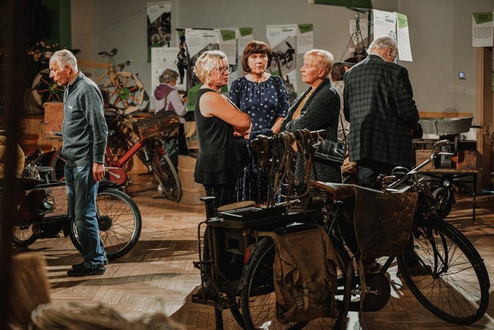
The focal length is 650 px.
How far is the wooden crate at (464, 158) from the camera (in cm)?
714.1
